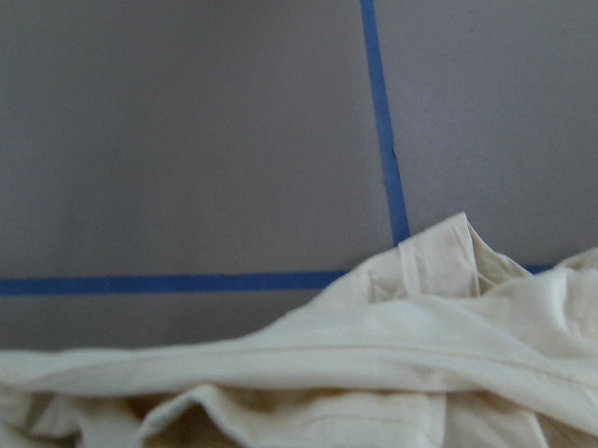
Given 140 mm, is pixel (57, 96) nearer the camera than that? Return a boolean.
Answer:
False
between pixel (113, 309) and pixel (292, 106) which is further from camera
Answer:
pixel (292, 106)
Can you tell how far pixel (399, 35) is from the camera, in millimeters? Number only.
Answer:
320
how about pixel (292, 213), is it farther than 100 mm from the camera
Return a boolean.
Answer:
True
